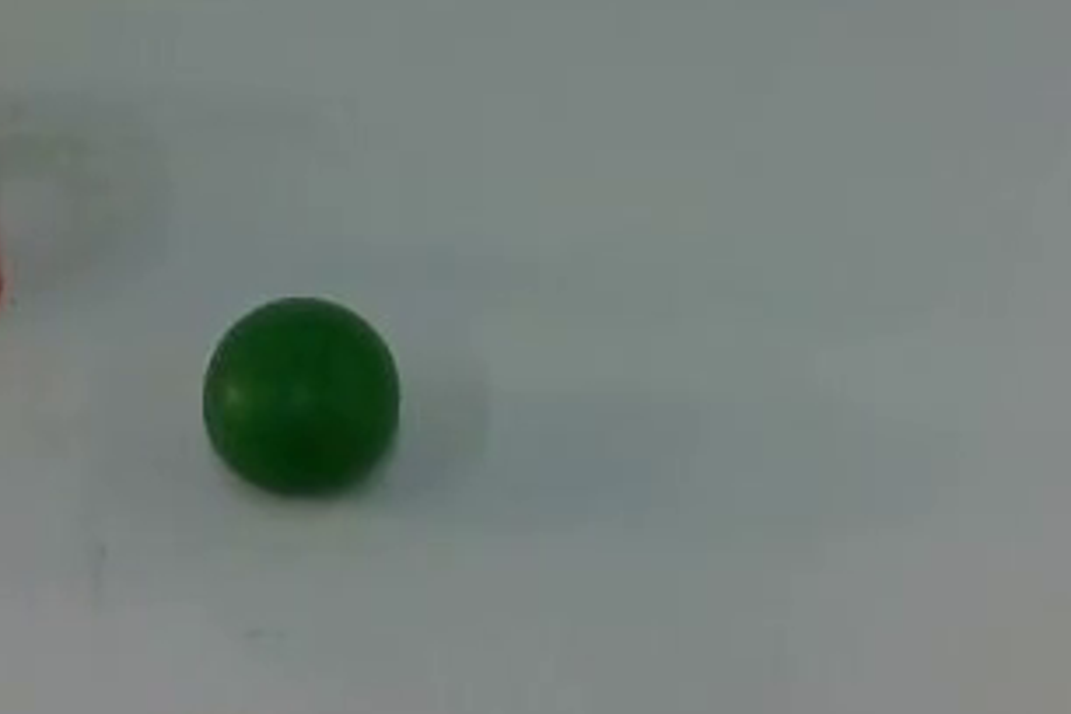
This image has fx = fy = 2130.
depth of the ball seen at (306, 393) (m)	0.454
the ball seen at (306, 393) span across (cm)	4.3
